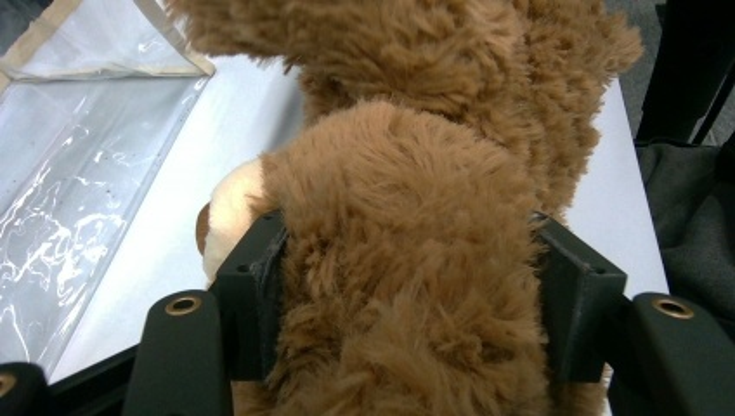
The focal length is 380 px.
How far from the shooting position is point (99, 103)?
30.7 cm

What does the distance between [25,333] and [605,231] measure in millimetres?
324

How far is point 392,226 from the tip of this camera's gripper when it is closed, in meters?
0.03

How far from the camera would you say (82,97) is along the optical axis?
1.032 ft

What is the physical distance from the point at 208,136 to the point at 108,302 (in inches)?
4.89

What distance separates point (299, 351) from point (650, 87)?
19.99 inches

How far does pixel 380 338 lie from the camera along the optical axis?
2.92 inches

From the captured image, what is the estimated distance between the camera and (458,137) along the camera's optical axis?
0.10m

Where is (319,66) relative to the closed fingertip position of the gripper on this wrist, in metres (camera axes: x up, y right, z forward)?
(0.056, -0.026, 0.017)

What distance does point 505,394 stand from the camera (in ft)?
0.24

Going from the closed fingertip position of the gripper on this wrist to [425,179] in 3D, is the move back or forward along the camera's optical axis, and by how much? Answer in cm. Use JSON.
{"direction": "back", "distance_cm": 2.5}

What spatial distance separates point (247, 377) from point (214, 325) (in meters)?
0.02

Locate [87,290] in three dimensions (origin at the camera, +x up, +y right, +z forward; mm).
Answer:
(-49, -167, 222)

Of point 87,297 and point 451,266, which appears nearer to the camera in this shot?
point 451,266

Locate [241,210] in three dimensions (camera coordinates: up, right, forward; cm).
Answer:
(-0.1, -3.5, 10.6)

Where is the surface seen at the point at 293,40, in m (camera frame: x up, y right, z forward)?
(0.058, -0.026, 0.131)

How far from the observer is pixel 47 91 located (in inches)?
12.86

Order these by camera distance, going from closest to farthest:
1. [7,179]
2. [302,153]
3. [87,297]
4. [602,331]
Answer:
1. [602,331]
2. [302,153]
3. [87,297]
4. [7,179]

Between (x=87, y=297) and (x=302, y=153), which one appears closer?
(x=302, y=153)

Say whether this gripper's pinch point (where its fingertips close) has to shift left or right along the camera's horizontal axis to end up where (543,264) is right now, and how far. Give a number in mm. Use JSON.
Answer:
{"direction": "right", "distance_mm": 30}

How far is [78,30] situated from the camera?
0.37 metres

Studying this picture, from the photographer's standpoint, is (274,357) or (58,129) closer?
(274,357)

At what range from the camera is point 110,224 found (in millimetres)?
244

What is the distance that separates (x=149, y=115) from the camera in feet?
0.95

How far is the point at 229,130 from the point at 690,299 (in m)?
0.32

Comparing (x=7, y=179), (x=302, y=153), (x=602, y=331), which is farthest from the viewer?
(x=7, y=179)

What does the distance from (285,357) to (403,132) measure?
60 mm
